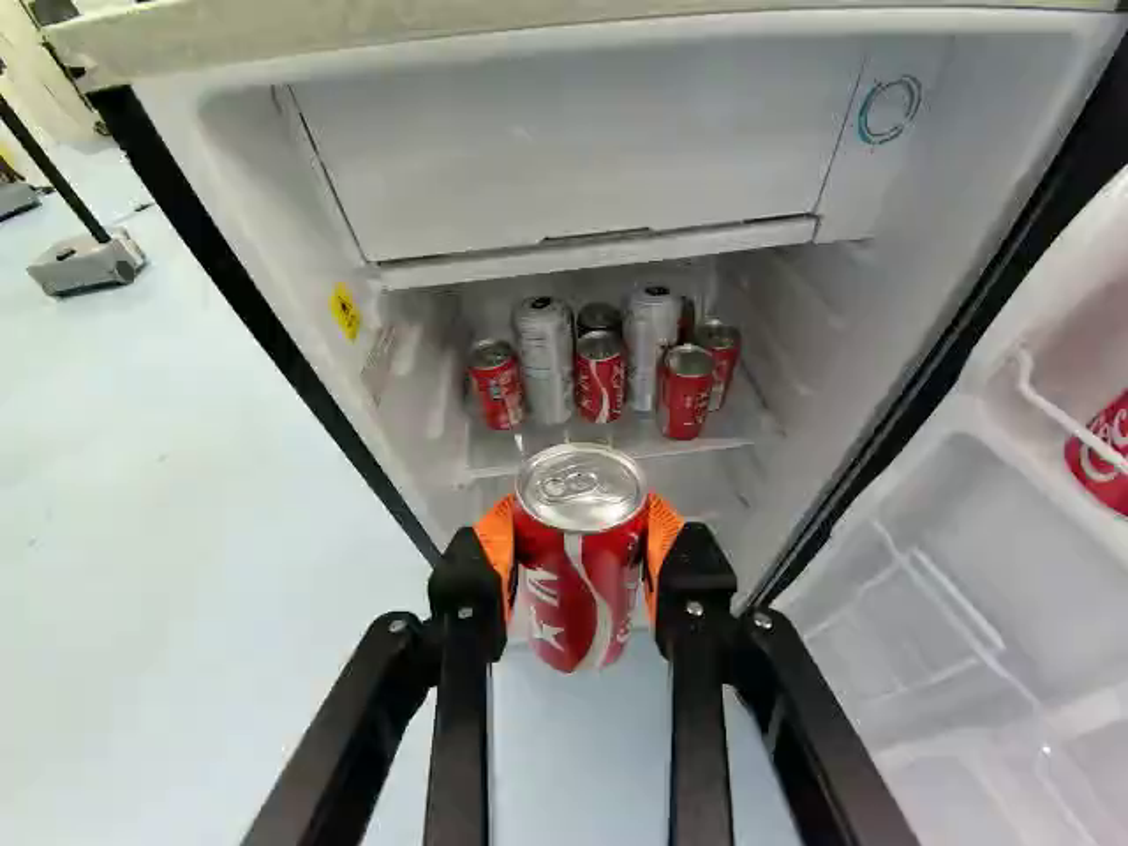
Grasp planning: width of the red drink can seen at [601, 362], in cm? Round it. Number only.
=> 5
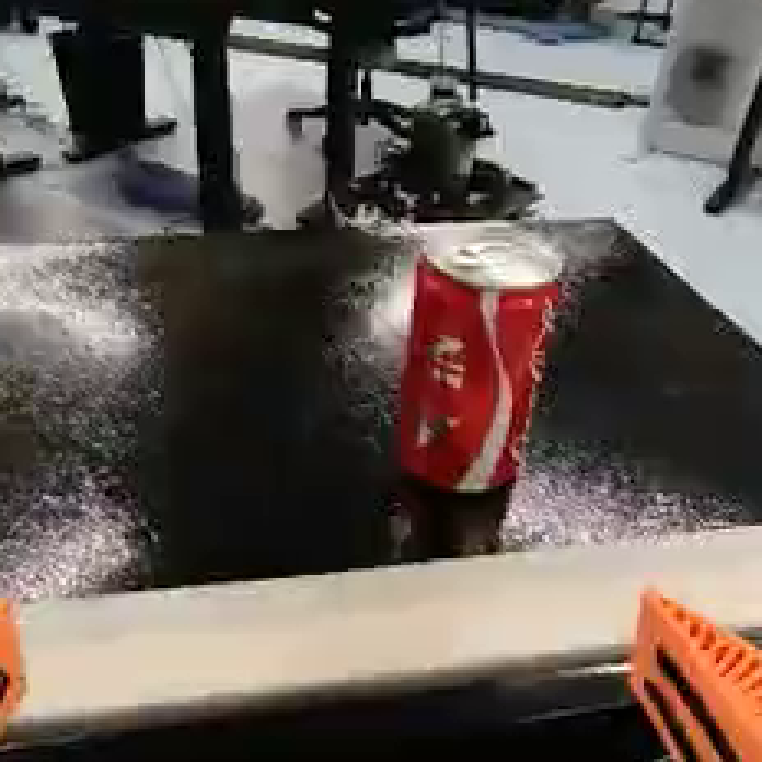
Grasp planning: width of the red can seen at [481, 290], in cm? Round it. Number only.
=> 5
